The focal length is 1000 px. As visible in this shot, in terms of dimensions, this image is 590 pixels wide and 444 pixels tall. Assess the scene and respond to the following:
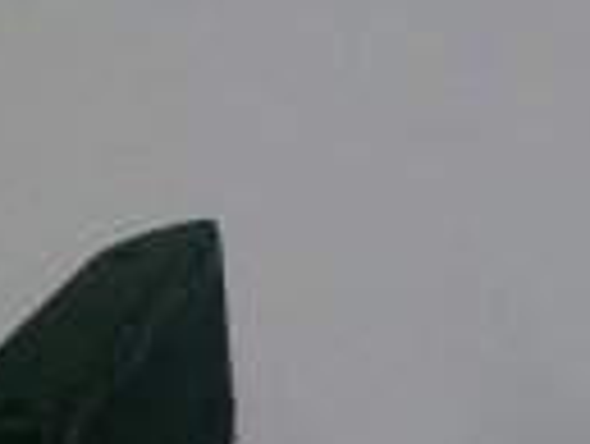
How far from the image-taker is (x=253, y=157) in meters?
0.23

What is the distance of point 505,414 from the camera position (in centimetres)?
18.8

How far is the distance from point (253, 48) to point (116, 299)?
184 mm

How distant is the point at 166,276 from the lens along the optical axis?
87mm

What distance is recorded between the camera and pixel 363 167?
0.23 m

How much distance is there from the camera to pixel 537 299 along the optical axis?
211 millimetres

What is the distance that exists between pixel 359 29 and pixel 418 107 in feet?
0.11

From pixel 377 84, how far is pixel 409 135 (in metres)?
0.02

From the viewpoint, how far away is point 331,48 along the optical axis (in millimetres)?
266

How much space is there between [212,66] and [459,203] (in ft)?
0.23

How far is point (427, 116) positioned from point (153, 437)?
0.18 meters

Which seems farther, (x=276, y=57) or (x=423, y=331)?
(x=276, y=57)

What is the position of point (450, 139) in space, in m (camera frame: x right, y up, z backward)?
(0.039, 0.021, -0.246)

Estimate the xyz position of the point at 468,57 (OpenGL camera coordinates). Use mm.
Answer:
(49, 46, -274)

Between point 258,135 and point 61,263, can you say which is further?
point 258,135

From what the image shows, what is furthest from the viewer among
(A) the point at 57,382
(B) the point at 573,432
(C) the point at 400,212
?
(C) the point at 400,212

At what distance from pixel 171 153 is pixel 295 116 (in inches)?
1.27

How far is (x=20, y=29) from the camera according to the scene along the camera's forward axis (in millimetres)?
251

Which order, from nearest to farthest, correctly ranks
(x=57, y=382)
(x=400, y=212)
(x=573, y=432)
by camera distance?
(x=57, y=382) → (x=573, y=432) → (x=400, y=212)

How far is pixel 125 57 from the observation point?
0.25 meters

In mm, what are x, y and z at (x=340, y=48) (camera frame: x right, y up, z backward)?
(13, 46, -266)

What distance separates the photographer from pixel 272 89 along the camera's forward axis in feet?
0.82
